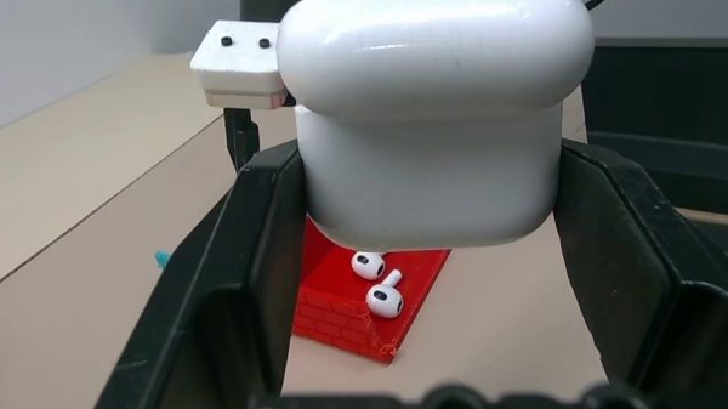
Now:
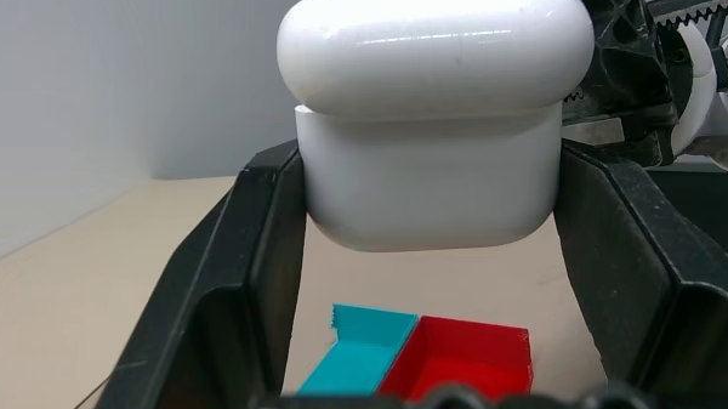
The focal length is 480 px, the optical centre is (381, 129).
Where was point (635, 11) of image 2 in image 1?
moved
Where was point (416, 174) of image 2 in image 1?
moved
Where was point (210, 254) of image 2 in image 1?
on the gripper
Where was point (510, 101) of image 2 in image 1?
on the gripper
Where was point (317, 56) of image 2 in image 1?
moved
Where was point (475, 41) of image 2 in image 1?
moved
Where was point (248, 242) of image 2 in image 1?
on the gripper
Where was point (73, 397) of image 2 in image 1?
[70, 218]
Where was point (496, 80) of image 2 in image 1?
moved
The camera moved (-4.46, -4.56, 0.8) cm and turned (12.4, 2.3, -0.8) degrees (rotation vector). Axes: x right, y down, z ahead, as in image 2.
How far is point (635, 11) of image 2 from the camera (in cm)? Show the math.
Match in image 1: it moved, so can't triangulate
Depth ≈ 10.7 cm
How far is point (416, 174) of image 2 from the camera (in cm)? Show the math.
Match in image 1: it moved, so can't triangulate
Depth ≈ 8.6 cm
